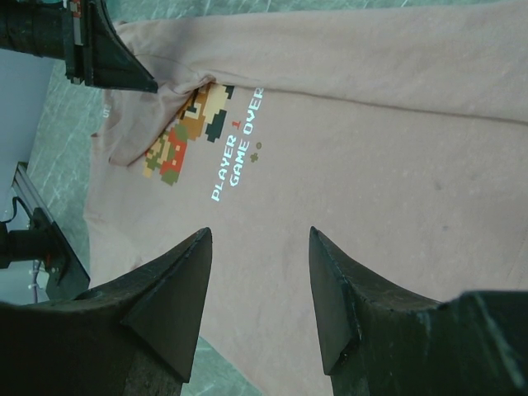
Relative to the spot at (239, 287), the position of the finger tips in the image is higher.
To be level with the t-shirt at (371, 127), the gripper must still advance 15 centimetres.
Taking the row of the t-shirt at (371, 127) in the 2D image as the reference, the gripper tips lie below it.
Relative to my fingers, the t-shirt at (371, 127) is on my right.
